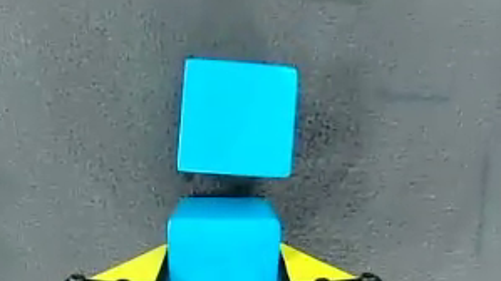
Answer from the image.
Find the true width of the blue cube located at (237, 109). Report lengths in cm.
Maybe 2.9cm.

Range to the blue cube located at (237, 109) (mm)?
Looks like 92mm.

